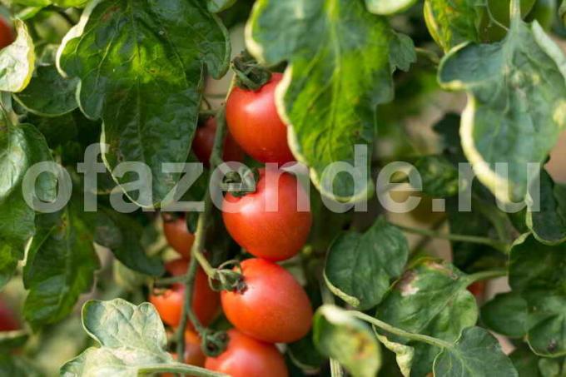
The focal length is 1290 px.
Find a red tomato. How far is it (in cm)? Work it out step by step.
Location: (270, 222)
Endpoints: (226, 228), (309, 210)
Span in the image = sqrt((309 - 226)**2 + (228 - 210)**2) = 85 px
True span ~ 3.8 cm
Distance = focal length * true span / span in the image = 1290 * 3.8 / 85 = 57.7 cm
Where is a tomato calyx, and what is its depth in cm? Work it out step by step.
Location: (250, 72)
Endpoints: (235, 57), (262, 86)
Span in the image = sqrt((262 - 235)**2 + (86 - 57)**2) = 40 px
True span ~ 1.7 cm
Distance = focal length * true span / span in the image = 1290 * 1.7 / 40 = 54.8 cm
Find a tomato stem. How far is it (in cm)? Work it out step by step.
Location: (401, 331)
Endpoints: (349, 312), (452, 347)
Span in the image = sqrt((452 - 349)**2 + (347 - 312)**2) = 109 px
True span ~ 4.7 cm
Distance = focal length * true span / span in the image = 1290 * 4.7 / 109 = 55.6 cm
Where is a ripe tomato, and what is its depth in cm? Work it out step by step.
Location: (269, 304)
Endpoints: (242, 274), (307, 332)
Span in the image = sqrt((307 - 242)**2 + (332 - 274)**2) = 87 px
True span ~ 3.9 cm
Distance = focal length * true span / span in the image = 1290 * 3.9 / 87 = 57.8 cm
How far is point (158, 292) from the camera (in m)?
0.628
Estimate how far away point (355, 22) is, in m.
0.488
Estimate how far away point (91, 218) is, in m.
0.618
